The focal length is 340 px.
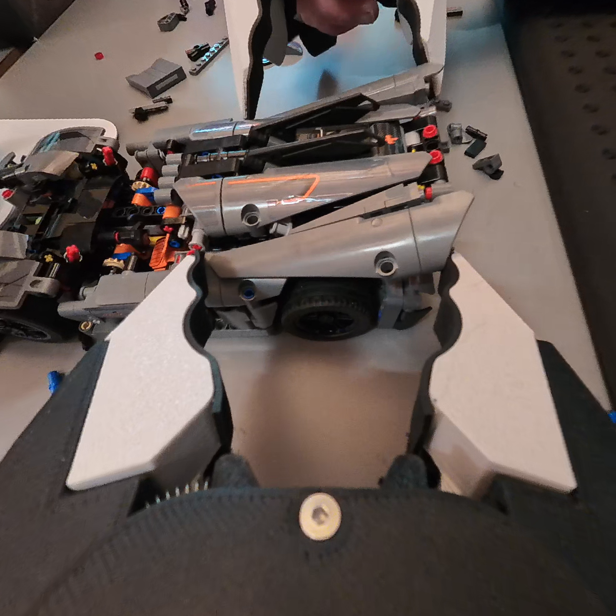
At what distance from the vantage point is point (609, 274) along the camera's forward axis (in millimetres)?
161

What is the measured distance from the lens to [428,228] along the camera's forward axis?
0.377 ft

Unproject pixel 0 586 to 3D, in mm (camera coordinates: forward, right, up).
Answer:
(51, -42, -37)

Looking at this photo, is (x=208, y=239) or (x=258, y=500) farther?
(x=208, y=239)

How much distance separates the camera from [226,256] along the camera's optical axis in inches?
5.35

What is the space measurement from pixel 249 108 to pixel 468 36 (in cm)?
25.5

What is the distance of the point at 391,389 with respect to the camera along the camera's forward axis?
0.17 m

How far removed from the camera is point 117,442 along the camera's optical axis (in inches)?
2.63

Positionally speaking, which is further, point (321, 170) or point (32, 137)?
point (32, 137)

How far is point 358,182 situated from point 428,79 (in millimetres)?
72

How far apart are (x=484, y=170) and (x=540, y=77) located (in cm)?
9.7

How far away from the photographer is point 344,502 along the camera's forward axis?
0.174 feet

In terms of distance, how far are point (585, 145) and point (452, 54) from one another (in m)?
0.16

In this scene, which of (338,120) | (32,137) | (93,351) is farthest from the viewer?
(32,137)

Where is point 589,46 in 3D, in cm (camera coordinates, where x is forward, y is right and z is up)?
(22.9, 21.4, 19.9)

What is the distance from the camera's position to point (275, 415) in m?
0.17

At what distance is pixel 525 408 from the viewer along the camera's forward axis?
0.07m

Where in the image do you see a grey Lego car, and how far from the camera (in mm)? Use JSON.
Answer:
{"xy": [312, 195], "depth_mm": 131}
